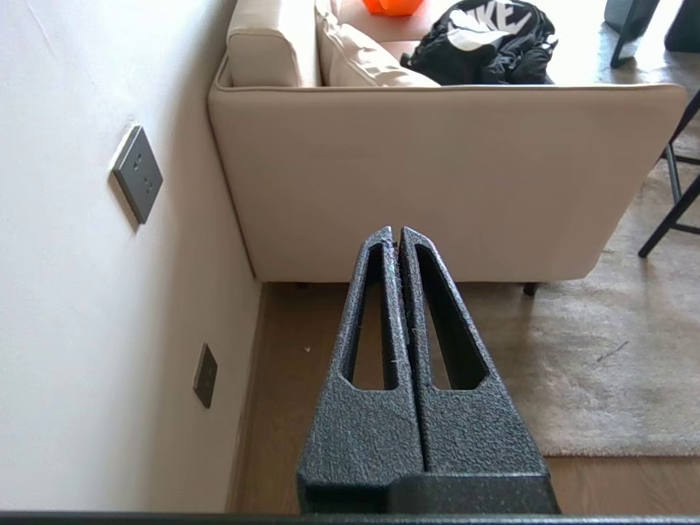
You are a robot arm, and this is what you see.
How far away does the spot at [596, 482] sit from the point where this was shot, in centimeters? 102.3 centimeters
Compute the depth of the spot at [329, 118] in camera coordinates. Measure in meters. 0.825 meters
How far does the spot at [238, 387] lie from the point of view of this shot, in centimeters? 102.8 centimeters
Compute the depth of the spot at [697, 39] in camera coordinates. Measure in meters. 2.221 meters
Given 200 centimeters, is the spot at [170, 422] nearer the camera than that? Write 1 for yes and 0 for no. 1
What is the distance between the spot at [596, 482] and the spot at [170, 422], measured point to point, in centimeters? 90.5 centimeters
